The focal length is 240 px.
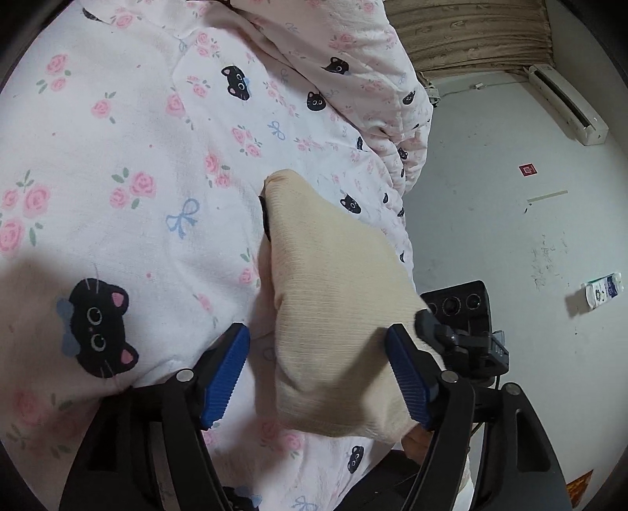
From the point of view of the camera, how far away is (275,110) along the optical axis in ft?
0.589

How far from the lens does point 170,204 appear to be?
8.7 cm

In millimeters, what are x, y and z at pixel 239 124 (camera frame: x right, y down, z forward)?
(-52, -97, 140)

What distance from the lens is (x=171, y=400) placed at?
6.5cm

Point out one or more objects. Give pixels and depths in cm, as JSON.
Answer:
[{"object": "pink cat-and-rose bedspread", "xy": [117, 196], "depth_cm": 6.5}, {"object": "folded beige ribbed garment", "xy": [334, 295], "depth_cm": 12.1}, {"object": "white wall", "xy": [510, 219], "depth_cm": 104.9}]

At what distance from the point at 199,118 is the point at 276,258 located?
0.312 feet

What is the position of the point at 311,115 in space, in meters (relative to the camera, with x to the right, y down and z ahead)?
(-0.004, -0.183, 0.254)

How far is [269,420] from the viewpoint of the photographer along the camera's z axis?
106 millimetres

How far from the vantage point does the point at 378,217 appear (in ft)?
1.133

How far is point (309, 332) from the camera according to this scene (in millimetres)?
112

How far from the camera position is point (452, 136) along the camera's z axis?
1.370 metres

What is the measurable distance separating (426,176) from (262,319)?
1.647 m

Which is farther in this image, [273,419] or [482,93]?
[482,93]

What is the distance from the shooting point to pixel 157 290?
0.076 metres

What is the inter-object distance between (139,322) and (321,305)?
3.24 inches

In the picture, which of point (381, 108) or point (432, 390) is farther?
point (381, 108)

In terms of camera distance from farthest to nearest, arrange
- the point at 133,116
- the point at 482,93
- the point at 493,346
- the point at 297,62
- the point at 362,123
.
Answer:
the point at 482,93 → the point at 362,123 → the point at 297,62 → the point at 493,346 → the point at 133,116

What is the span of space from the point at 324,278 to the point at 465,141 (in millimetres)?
1831
